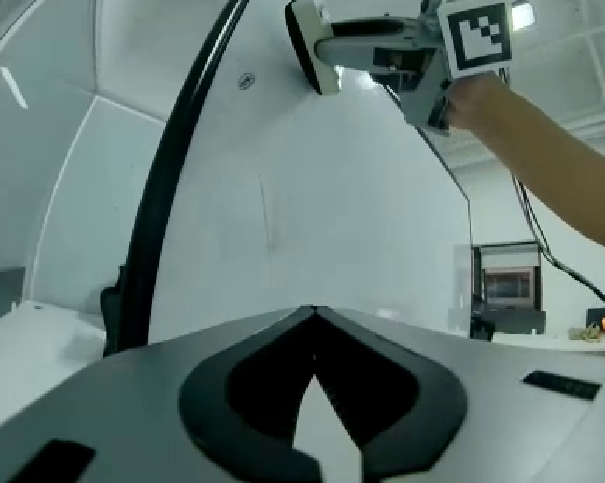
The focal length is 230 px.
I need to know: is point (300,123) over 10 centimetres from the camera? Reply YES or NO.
YES.
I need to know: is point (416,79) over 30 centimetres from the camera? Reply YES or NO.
NO.
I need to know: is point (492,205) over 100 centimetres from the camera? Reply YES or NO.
YES.
